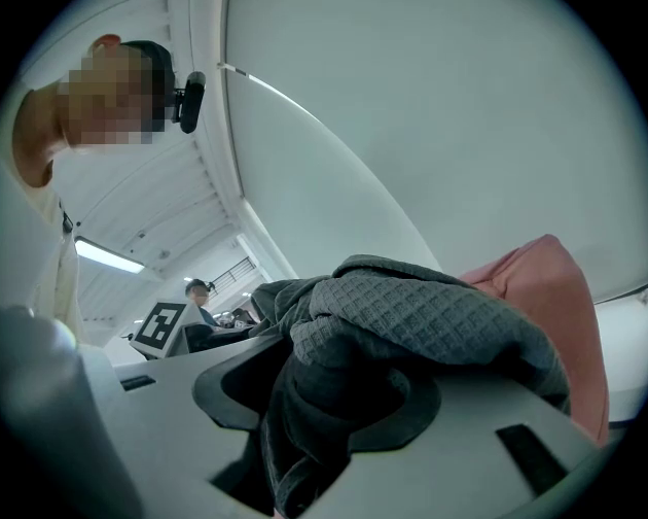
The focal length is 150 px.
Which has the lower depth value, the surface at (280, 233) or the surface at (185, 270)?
surface at (280, 233)

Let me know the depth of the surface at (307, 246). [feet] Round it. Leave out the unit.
4

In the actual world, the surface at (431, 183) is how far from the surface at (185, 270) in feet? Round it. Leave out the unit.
12

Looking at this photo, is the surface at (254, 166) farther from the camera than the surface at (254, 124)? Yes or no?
Yes.

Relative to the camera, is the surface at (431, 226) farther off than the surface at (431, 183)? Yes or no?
Yes.

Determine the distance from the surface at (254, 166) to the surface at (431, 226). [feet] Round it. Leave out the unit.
5

